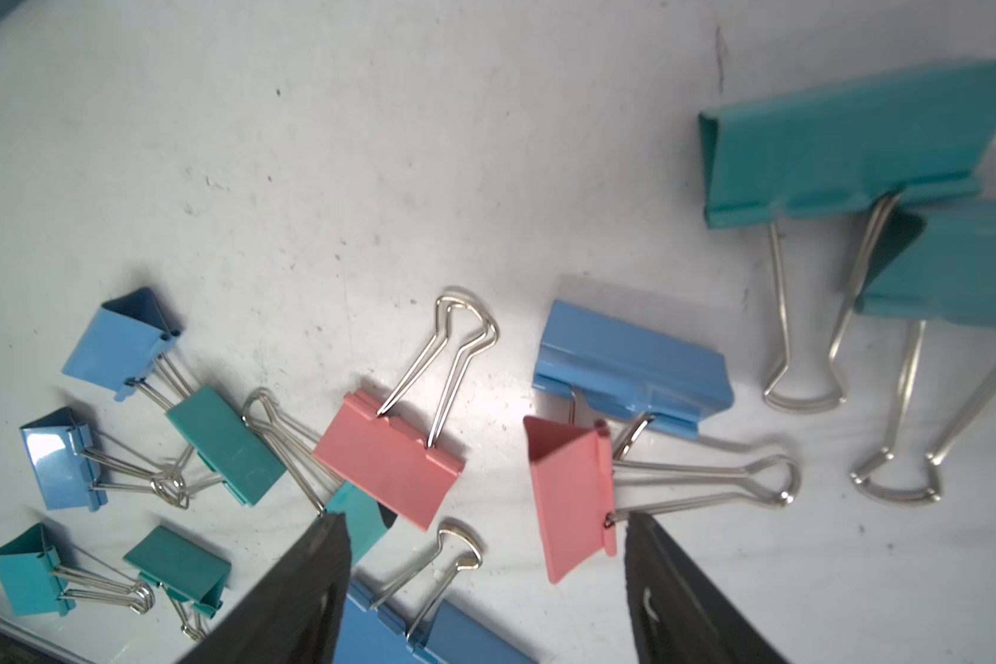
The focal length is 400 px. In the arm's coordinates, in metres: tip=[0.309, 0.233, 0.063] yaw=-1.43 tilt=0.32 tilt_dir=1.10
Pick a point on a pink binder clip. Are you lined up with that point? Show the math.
Pink binder clip: at (392, 460)
Where the gripper would land: (525, 424)
Gap right in the image ≈ -0.047 m
Gap up in the image ≈ -0.016 m
Image right, in the arm's axes = (cos(yaw), sin(yaw)) = (cos(-1.43), sin(-1.43)) = (0.140, -0.990)
Image up, in the arm's axes = (-sin(yaw), cos(yaw)) = (0.990, 0.140)
Move = gap right · image right + gap up · image up = -0.047 · (0.140, -0.990) + (-0.016) · (0.990, 0.140) = (-0.022, 0.044) m
New position = tip + move = (0.309, 0.233) + (-0.022, 0.044) = (0.287, 0.277) m
Length of the move = √((-0.022)² + 0.044²) = 0.049 m
Lined up (within 0.02 m)? 0.049 ≥ 0.02, so no
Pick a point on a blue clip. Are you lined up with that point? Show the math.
Blue clip: at (637, 371)
Where the gripper would land: (525, 424)
Gap right in the image ≈ 0.032 m
Gap up in the image ≈ 0.030 m
Image right, in the arm's axes = (cos(yaw), sin(yaw)) = (cos(-1.43), sin(-1.43)) = (0.140, -0.990)
Image up, in the arm's axes = (-sin(yaw), cos(yaw)) = (0.990, 0.140)
Move = gap right · image right + gap up · image up = 0.032 · (0.140, -0.990) + 0.030 · (0.990, 0.140) = (0.034, -0.027) m
New position = tip + move = (0.309, 0.233) + (0.034, -0.027) = (0.343, 0.206) m
Length of the move = √(0.034² + (-0.027)²) = 0.043 m
Lined up (within 0.02 m)? 0.043 ≥ 0.02, so no
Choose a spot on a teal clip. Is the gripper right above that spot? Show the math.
Teal clip: at (175, 564)
Where the gripper would land: (525, 424)
Gap right in the image ≈ -0.184 m
Gap up in the image ≈ -0.106 m
Image right, in the arm's axes = (cos(yaw), sin(yaw)) = (cos(-1.43), sin(-1.43)) = (0.140, -0.990)
Image up, in the arm's axes = (-sin(yaw), cos(yaw)) = (0.990, 0.140)
Move = gap right · image right + gap up · image up = -0.184 · (0.140, -0.990) + (-0.106) · (0.990, 0.140) = (-0.131, 0.167) m
New position = tip + move = (0.309, 0.233) + (-0.131, 0.167) = (0.178, 0.400) m
Length of the move = √((-0.131)² + 0.167²) = 0.212 m
Lined up (within 0.02 m)? 0.212 ≥ 0.02, so no
